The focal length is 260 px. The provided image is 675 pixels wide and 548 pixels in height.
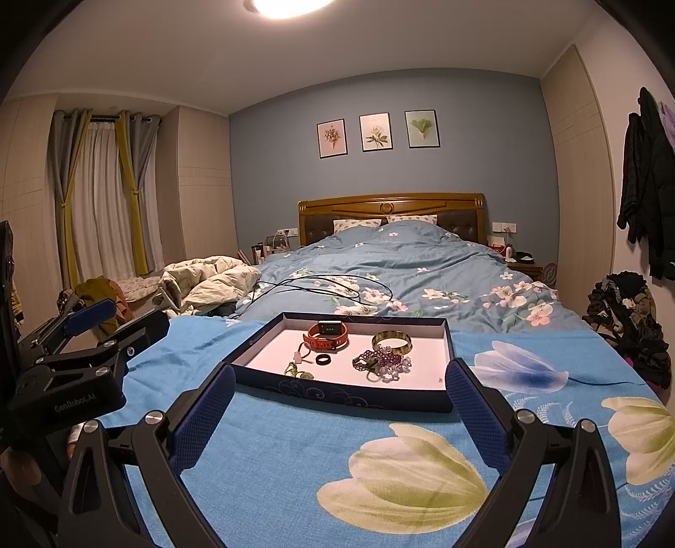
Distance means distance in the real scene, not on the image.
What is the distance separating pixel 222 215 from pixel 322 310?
2.622m

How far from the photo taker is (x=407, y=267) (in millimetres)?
1272

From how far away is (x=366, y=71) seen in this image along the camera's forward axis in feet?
6.281

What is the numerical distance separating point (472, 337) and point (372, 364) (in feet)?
0.600

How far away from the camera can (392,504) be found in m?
0.150

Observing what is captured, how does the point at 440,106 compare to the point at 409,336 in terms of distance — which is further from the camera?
the point at 440,106

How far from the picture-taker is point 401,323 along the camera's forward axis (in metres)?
0.423

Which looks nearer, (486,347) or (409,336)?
(486,347)

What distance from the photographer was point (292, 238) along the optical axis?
109.77 inches

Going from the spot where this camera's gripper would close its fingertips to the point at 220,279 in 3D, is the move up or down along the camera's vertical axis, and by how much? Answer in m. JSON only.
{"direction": "up", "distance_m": 0.089}

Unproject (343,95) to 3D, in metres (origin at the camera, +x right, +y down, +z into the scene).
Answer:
(0.045, -2.028, 2.110)

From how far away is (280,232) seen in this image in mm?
2778

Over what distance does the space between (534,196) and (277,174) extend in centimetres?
269.9

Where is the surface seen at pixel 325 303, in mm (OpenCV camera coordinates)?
(-39, 32, 749)

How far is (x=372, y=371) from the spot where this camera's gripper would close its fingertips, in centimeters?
22.4

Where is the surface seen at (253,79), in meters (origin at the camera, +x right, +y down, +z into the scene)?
(-0.842, -2.109, 1.810)

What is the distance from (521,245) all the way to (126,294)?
3626 millimetres

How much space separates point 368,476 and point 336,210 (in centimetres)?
246.2

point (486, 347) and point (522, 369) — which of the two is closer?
point (522, 369)

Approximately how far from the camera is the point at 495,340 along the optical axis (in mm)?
365

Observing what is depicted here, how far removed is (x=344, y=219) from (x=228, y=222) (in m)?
1.478

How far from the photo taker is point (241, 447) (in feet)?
0.708

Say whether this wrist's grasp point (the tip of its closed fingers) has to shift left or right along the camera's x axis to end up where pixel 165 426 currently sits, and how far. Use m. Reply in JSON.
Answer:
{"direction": "left", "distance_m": 0.056}

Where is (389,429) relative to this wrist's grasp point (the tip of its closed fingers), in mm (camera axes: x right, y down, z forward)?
(50, 104, 105)

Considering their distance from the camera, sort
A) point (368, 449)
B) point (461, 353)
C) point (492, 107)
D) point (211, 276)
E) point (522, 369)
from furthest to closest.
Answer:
point (492, 107), point (211, 276), point (461, 353), point (522, 369), point (368, 449)

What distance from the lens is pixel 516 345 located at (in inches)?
13.47

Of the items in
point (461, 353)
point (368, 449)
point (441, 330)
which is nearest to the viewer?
point (368, 449)
